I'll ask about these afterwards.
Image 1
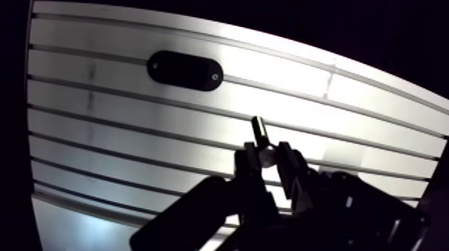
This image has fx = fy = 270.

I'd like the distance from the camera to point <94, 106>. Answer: In this image, the depth of point <94, 106> is roughly 37.7 centimetres.
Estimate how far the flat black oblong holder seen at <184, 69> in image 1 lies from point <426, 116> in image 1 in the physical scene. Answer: Going straight from point <426, 116> in image 1 to the flat black oblong holder seen at <184, 69> in image 1 covers 44.1 centimetres.
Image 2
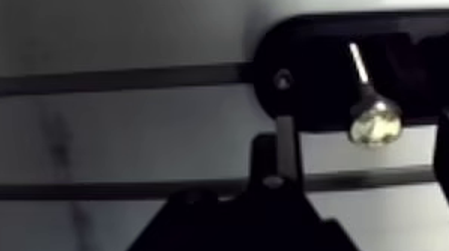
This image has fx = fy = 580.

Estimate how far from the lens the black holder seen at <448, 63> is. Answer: From the lens, the black holder seen at <448, 63> is about 20.7 centimetres away.
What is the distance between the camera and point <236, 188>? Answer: From the lens, point <236, 188> is about 24.5 centimetres away.
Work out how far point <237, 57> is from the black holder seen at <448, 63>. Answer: The Euclidean distance from point <237, 57> to the black holder seen at <448, 63> measures 8.1 centimetres.
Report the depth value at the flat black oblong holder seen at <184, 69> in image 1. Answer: The scene depth at the flat black oblong holder seen at <184, 69> in image 1 is 35.8 centimetres.
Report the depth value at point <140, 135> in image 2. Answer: From where the picture was taken, point <140, 135> in image 2 is about 23.5 centimetres away.
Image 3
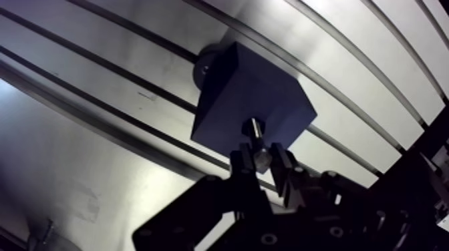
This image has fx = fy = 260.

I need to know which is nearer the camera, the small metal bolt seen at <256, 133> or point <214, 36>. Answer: Comparing the small metal bolt seen at <256, 133> and point <214, 36>, the smaller distance from the camera belongs to the small metal bolt seen at <256, 133>.
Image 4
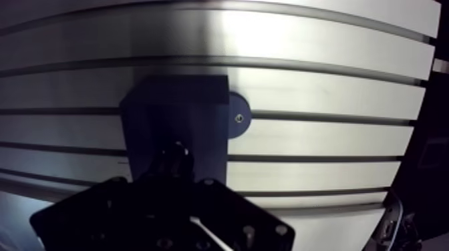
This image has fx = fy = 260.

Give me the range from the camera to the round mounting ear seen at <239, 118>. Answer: Seen from the camera, the round mounting ear seen at <239, 118> lies at a depth of 23.3 centimetres.
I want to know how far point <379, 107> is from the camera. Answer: The distance between the lens and point <379, 107> is 23.4 centimetres.
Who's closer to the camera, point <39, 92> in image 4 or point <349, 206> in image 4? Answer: Out of point <39, 92> in image 4 and point <349, 206> in image 4, closest to the camera is point <39, 92> in image 4.
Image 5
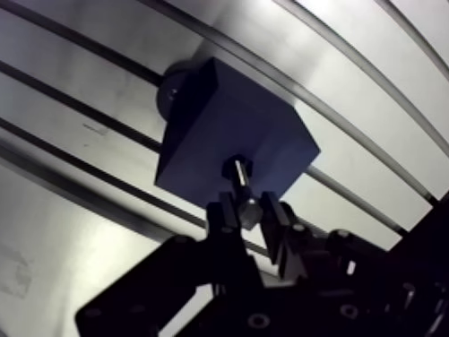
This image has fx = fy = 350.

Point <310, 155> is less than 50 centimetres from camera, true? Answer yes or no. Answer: yes
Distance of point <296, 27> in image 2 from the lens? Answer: Along the camera's viewing axis, point <296, 27> in image 2 is 21.0 centimetres out.
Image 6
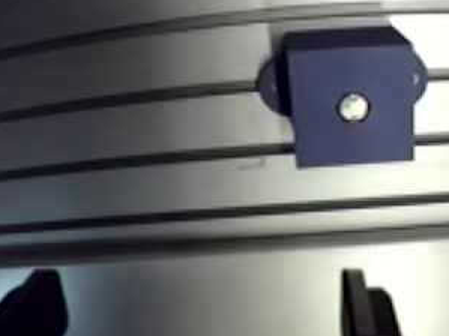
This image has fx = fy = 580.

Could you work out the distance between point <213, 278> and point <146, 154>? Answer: Straight-line distance, point <213, 278> to point <146, 154>: 11.5 centimetres.
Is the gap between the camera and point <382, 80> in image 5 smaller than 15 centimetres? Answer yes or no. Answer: no
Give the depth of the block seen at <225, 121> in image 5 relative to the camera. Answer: The scene depth at the block seen at <225, 121> in image 5 is 18.9 centimetres.
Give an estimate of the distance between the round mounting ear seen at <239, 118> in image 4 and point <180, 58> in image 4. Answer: The real-world distance between the round mounting ear seen at <239, 118> in image 4 and point <180, 58> in image 4 is approximately 7.7 centimetres.
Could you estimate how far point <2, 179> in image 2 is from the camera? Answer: From where the picture was taken, point <2, 179> in image 2 is about 24.7 centimetres away.
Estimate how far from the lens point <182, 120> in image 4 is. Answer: The z-distance from the camera to point <182, 120> in image 4 is 17.0 centimetres.
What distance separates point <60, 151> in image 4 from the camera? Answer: From the lens, point <60, 151> in image 4 is about 26.7 centimetres away.
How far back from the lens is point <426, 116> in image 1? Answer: The camera is separated from point <426, 116> in image 1 by 41.1 centimetres.
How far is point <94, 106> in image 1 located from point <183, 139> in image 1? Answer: A straight line from point <94, 106> in image 1 to point <183, 139> in image 1 would be 14.6 centimetres long.
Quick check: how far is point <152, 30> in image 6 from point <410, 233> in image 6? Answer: distance from point <152, 30> in image 6 to point <410, 233> in image 6 is roughly 25.2 centimetres
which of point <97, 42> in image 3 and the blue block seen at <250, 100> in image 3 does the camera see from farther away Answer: Of the two, point <97, 42> in image 3 and the blue block seen at <250, 100> in image 3, the farther is point <97, 42> in image 3.
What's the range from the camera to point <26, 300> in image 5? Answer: Seen from the camera, point <26, 300> in image 5 lies at a depth of 35.9 centimetres.
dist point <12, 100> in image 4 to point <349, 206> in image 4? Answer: Between point <12, 100> in image 4 and point <349, 206> in image 4, the distance is 45.0 centimetres.
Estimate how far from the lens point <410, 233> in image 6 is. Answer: The photo places point <410, 233> in image 6 at a depth of 43.8 centimetres.
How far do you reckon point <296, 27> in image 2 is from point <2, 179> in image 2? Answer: Going straight from point <296, 27> in image 2 to point <2, 179> in image 2 covers 14.6 centimetres.
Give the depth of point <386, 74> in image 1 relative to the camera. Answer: Seen from the camera, point <386, 74> in image 1 lies at a depth of 38.1 centimetres.
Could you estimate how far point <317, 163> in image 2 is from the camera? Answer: The range from the camera to point <317, 163> in image 2 is 23.7 centimetres.
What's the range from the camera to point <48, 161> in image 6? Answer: Point <48, 161> in image 6 lies at roughly 45.0 centimetres from the camera.
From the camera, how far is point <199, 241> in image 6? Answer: The camera sees point <199, 241> in image 6 at a depth of 46.7 centimetres.
